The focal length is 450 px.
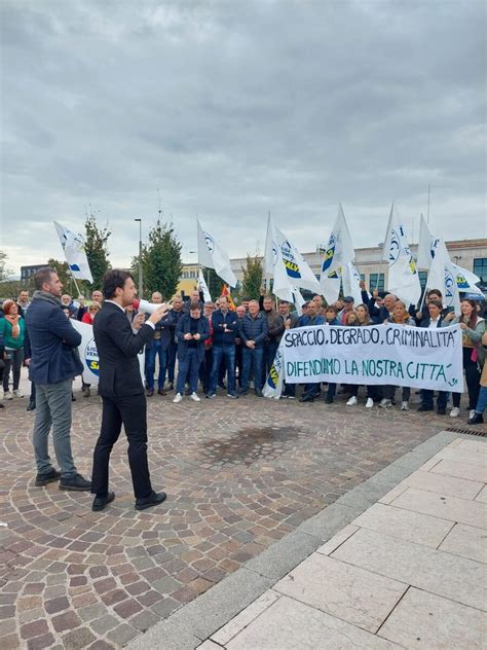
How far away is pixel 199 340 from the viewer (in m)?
8.91

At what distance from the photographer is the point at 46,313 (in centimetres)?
450

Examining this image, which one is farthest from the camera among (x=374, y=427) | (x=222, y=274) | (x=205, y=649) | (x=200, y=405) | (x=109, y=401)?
(x=222, y=274)

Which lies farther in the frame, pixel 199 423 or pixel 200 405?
pixel 200 405

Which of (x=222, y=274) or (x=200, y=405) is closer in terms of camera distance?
(x=200, y=405)

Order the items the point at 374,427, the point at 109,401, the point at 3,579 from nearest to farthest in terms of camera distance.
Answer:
1. the point at 3,579
2. the point at 109,401
3. the point at 374,427

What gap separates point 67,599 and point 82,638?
400 mm

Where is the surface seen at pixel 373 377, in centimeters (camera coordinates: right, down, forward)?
(244, 99, 841)

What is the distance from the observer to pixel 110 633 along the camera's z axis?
2.53 m

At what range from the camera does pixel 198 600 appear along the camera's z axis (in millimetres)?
2793

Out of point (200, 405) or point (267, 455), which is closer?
point (267, 455)

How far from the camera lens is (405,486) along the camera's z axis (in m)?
4.54

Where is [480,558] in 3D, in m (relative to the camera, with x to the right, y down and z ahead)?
(1.72, 1.70, 3.26)

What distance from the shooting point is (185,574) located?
3.10 m

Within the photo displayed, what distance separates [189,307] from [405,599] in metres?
7.03

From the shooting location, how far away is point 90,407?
26.9ft

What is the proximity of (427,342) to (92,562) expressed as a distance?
6603mm

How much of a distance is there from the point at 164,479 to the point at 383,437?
323 centimetres

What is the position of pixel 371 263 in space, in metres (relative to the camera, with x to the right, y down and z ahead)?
(17.44, -8.33, 61.12)

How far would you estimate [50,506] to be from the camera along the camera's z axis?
4.14 m

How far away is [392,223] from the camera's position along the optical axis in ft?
35.8

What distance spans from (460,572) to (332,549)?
2.87ft

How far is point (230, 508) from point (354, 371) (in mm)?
5086
